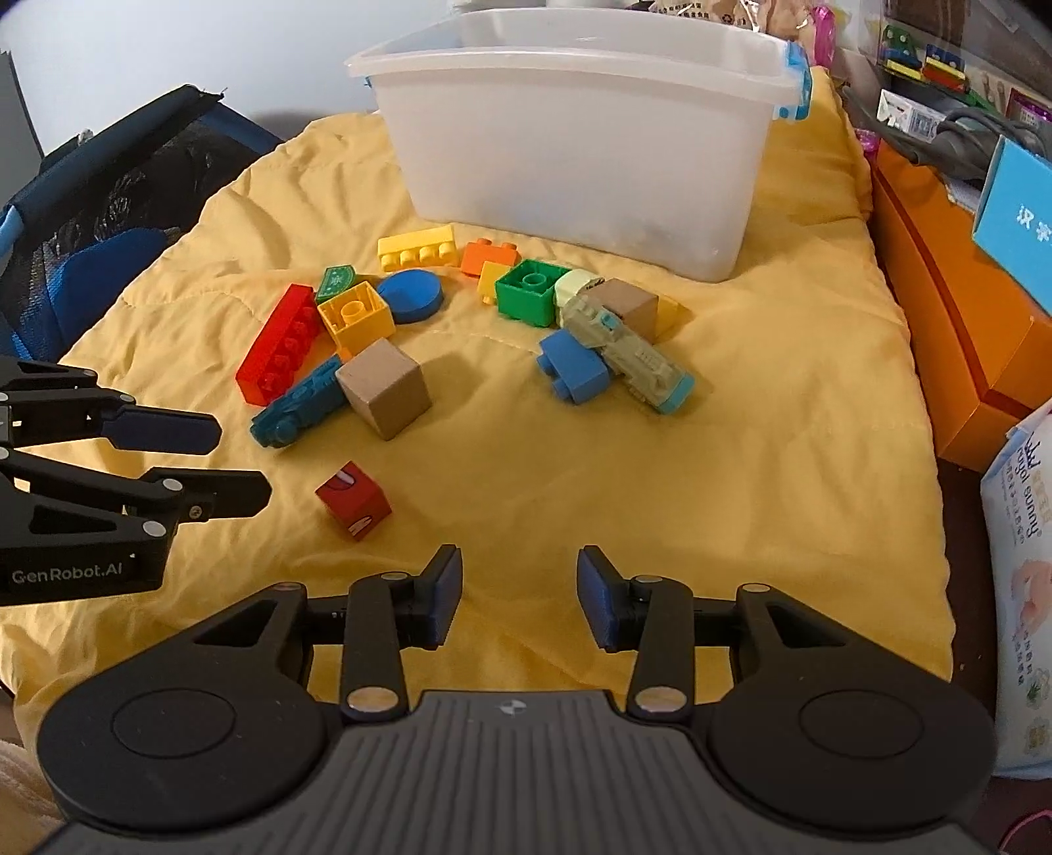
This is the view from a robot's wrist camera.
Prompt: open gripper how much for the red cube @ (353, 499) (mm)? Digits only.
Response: 26

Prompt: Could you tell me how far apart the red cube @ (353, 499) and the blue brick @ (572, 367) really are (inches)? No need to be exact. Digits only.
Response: 4

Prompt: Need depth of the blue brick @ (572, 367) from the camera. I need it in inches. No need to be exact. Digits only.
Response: 8

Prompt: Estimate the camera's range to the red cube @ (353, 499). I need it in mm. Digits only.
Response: 178

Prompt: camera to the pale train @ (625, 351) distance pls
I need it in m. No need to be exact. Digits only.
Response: 0.20

